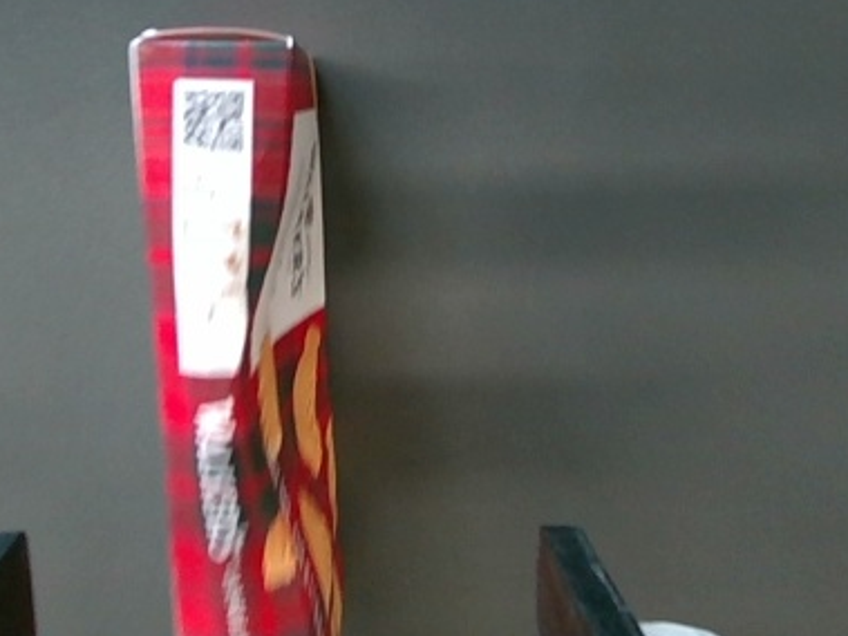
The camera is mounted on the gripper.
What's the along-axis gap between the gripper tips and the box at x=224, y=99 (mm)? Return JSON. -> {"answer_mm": 63}
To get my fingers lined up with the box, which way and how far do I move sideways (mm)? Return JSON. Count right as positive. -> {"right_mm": -16}
